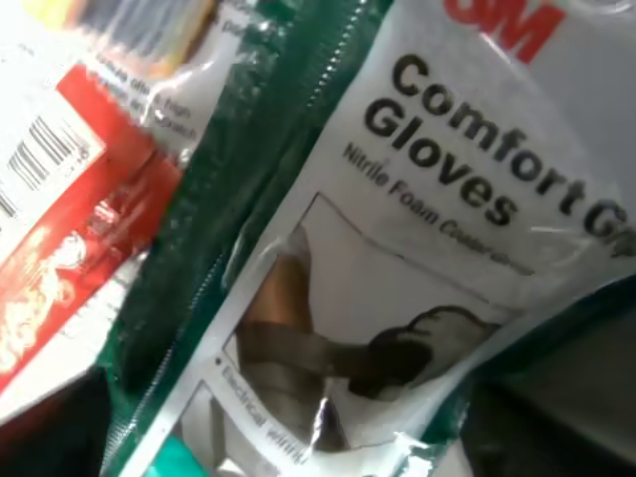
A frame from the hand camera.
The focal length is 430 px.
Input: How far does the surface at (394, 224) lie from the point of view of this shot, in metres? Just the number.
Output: 0.078
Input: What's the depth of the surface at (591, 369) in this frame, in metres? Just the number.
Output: 0.090
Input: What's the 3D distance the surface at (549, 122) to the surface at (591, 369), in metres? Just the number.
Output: 0.050
